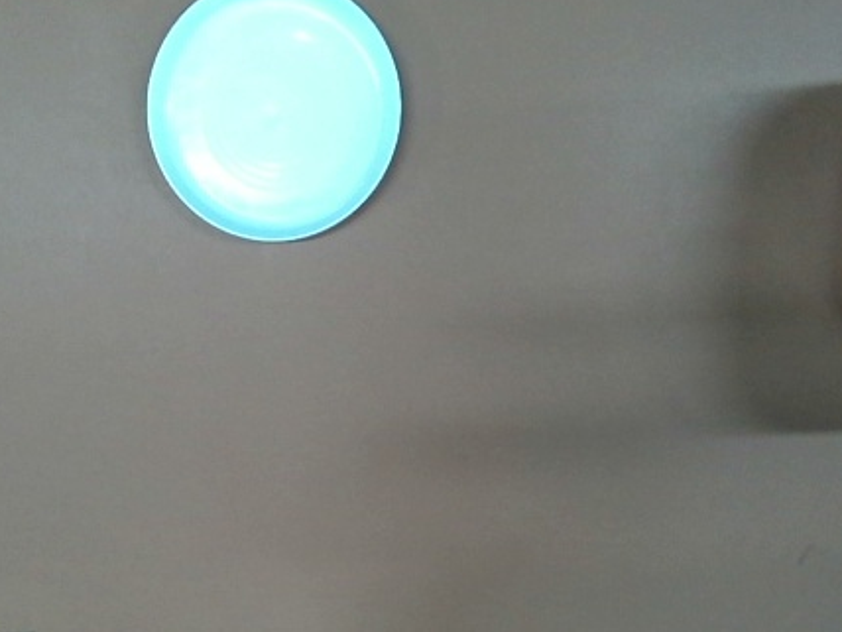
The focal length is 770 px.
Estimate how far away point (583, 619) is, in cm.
63.4
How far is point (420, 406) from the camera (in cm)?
60.6
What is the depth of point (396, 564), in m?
0.634
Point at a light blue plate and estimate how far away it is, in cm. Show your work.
Position in the image: (274, 105)
Endpoints: (146, 107), (402, 107)
Apparent size = 402 - 146 = 256 px
True size ≈ 18.7 cm
Depth = focal length * true size / apparent size = 770 * 18.7 / 256 = 56.2 cm
